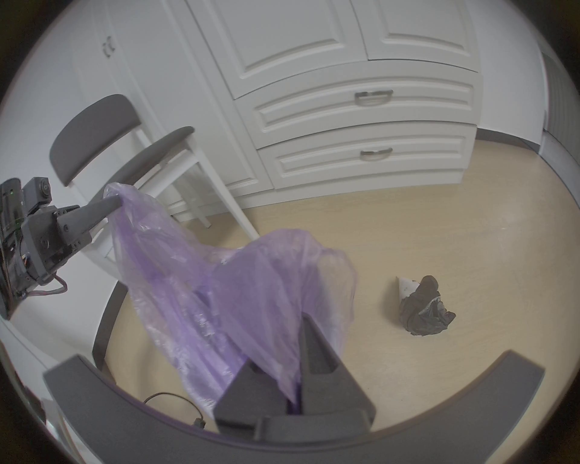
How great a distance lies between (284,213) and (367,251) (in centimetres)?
36.3

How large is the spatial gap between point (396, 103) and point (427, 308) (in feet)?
1.645

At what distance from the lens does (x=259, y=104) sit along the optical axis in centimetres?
38.4

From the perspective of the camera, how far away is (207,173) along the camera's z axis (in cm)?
36.8

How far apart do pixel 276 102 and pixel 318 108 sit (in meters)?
0.123

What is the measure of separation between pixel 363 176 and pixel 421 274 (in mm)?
384

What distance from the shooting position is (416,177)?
1.564 ft

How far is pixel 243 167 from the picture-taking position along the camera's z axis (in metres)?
0.574

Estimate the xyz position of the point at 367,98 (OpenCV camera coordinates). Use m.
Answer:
(0.213, -0.370, 0.319)

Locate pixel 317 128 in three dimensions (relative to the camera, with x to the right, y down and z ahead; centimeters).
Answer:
(8.3, -31.9, 42.1)

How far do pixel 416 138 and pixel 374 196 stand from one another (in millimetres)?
254

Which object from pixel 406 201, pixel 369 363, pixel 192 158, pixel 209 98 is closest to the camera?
pixel 369 363

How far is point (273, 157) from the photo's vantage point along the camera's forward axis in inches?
20.66

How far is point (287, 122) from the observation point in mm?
421

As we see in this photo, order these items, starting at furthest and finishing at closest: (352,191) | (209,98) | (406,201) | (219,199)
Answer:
(219,199)
(352,191)
(406,201)
(209,98)

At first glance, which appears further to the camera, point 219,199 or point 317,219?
point 219,199

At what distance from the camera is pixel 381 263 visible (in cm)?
38.2

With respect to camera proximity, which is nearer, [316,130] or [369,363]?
[369,363]

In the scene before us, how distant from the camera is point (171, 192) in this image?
0.738 meters

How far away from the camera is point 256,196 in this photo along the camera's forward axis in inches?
27.17

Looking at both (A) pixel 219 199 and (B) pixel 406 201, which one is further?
(A) pixel 219 199

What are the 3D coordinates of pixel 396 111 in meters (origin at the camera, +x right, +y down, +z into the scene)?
(0.307, -0.348, 0.322)

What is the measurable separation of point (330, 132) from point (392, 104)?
203 millimetres
